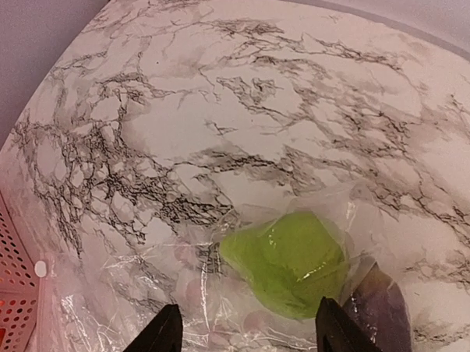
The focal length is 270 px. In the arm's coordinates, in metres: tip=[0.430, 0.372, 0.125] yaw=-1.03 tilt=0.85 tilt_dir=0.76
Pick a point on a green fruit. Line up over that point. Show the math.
Green fruit: pixel (293, 265)
Where the gripper would land: (271, 302)
Offset right in the image ≈ 0.014 m
Offset up in the image ≈ 0.022 m
Image right, in the arm's axes = (cos(yaw), sin(yaw)) = (cos(-1.03), sin(-1.03)) = (0.515, -0.857)
Image up, in the arm's axes = (-sin(yaw), cos(yaw)) = (0.857, 0.515)
Move = offset right * image right + offset up * image up = 0.014 * (0.515, -0.857) + 0.022 * (0.857, 0.515) = (0.026, -0.001) m
Target = tip + move = (0.430, 0.372) + (0.026, -0.001) = (0.456, 0.371) m
Length of the move = sqrt(0.026^2 + (-0.001)^2) = 0.026 m
Lined up before the move (within 0.02 m)? 0.026 >= 0.02, so no
